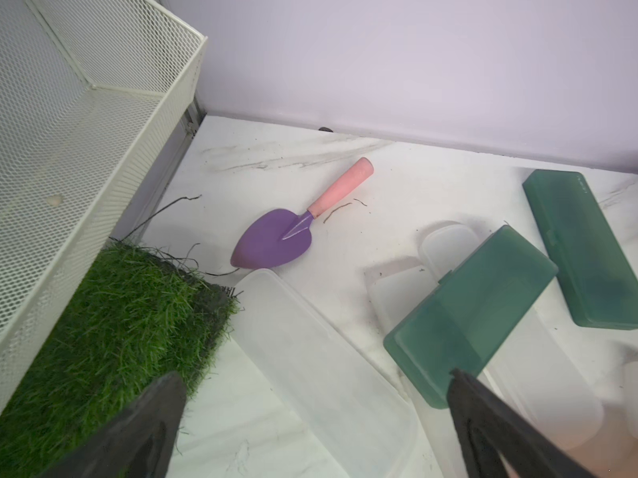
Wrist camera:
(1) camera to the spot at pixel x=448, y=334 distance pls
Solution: 24 cm
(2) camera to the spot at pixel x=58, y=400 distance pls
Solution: 19 cm
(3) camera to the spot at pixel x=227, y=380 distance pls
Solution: 27 cm
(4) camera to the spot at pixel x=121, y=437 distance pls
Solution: 7 cm
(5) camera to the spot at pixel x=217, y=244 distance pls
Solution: 33 cm
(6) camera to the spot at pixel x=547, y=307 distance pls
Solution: 31 cm
